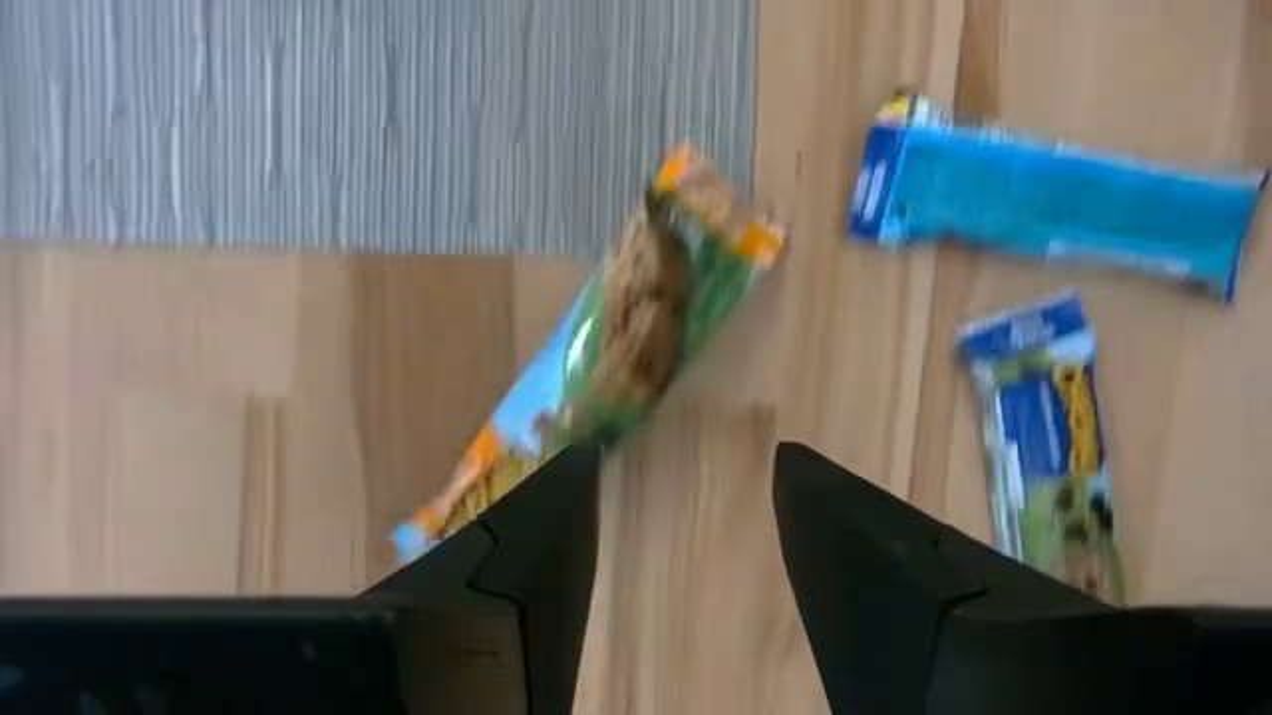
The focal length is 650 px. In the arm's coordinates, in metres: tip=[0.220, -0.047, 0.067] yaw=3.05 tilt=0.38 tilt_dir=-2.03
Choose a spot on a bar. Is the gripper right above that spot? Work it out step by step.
Bar: at (595, 358)
Where the gripper would land: (642, 433)
Error right in the picture: about -0.014 m
Error up in the picture: about 0.021 m
Picture right, in the arm's axes = (cos(yaw), sin(yaw)) = (cos(3.05), sin(3.05)) = (-0.996, 0.091)
Picture up, in the arm's axes = (-sin(yaw), cos(yaw)) = (-0.091, -0.996)
Move = error right * picture right + error up * picture up = -0.014 * (-0.996, 0.091) + 0.021 * (-0.091, -0.996) = (0.012, -0.022) m
New position = tip + move = (0.220, -0.047) + (0.012, -0.022) = (0.232, -0.069) m
Length of the move = sqrt(0.012^2 + (-0.022)^2) = 0.025 m
Lined up (within 0.02 m)? 0.025 >= 0.02, so no
